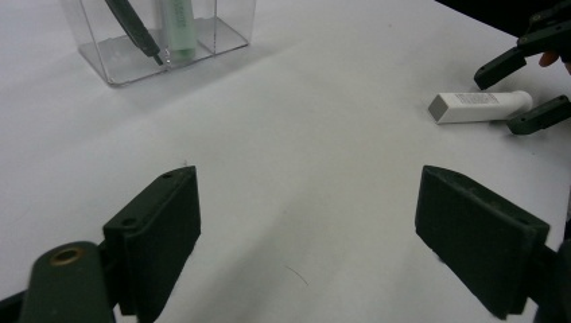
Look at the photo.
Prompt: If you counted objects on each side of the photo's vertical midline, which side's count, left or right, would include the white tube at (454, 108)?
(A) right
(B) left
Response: A

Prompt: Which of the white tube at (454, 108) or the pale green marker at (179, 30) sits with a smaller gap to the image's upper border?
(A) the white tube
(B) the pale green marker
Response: B

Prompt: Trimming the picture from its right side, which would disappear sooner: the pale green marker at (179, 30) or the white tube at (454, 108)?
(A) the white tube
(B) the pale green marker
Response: A

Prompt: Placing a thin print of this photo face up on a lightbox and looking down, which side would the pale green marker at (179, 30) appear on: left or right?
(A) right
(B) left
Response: B

